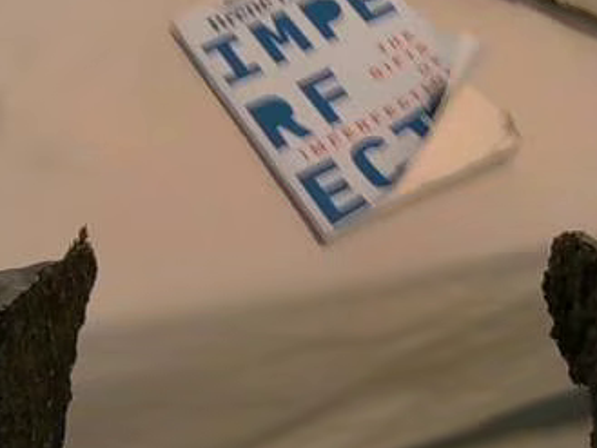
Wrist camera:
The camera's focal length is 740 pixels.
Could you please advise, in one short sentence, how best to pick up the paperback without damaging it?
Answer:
Grip it gently across the closed spine side, taking care not to bend the curled cover further.
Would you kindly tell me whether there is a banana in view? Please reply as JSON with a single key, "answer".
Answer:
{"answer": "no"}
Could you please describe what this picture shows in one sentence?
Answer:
A paperback book with large blue letters on its white cover lies on a pale surface, with its bottom corner curled up and dark, rough-edged gripper fingers at either side of the view.
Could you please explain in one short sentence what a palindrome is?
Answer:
A palindrome is a word or phrase that reads the same forwards and backwards, such as "level".
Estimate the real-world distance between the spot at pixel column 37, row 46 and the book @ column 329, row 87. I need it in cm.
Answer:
The distance is about 19.3 centimetres.
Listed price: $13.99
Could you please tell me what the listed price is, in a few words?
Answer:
It is $13.99.
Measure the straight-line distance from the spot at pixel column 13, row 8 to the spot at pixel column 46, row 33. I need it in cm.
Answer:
Around 3.3 centimetres, point to point.
